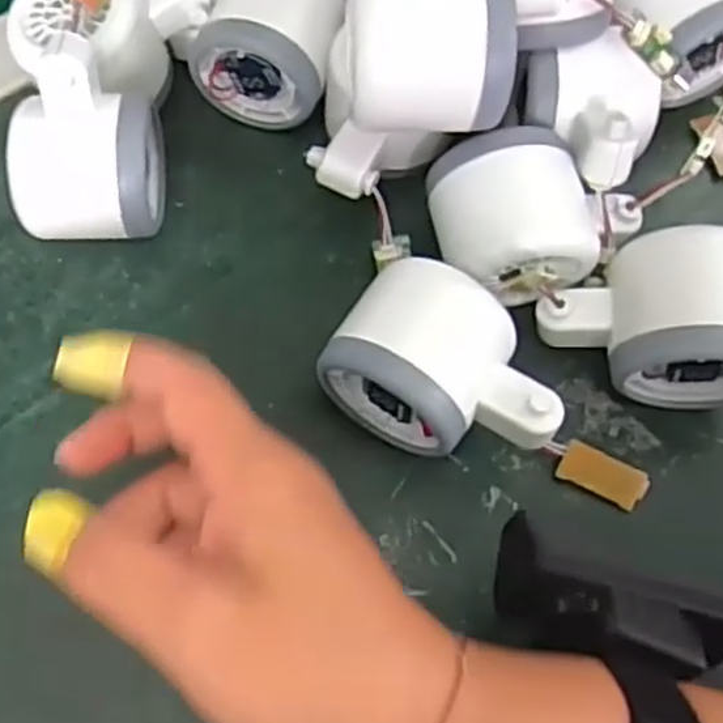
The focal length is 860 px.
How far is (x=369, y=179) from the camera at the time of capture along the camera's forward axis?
1.159ft

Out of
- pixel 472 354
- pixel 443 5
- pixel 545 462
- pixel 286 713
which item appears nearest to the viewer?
pixel 286 713

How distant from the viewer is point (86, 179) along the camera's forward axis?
32.4 cm

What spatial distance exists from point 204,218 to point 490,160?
0.419 ft

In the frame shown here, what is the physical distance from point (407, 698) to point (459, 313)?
0.471 feet

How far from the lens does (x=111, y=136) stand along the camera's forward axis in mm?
321

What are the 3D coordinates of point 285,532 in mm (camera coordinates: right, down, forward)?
(-20, 43, 221)

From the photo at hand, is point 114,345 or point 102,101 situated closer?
point 114,345

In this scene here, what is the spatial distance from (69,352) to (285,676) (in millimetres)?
119

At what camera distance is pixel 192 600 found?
20.9cm

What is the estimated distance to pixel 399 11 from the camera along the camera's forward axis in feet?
0.932

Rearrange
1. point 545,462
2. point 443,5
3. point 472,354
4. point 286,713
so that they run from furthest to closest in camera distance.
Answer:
point 545,462 > point 472,354 > point 443,5 > point 286,713

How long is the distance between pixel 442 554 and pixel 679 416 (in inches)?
4.41

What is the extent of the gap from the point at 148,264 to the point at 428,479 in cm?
14.9

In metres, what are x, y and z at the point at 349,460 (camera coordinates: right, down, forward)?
(-0.006, 0.039, 0.347)

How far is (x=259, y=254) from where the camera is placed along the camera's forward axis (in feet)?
1.234

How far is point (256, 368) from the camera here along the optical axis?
35.6 cm

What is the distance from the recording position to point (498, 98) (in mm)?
305

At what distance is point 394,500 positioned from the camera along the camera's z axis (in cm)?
34.2

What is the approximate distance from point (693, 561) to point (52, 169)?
0.926 feet

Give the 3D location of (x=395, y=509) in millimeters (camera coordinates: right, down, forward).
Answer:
(12, 57, 341)

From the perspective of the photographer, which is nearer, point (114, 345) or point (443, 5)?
point (114, 345)

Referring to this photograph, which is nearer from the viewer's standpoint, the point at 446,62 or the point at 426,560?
the point at 446,62
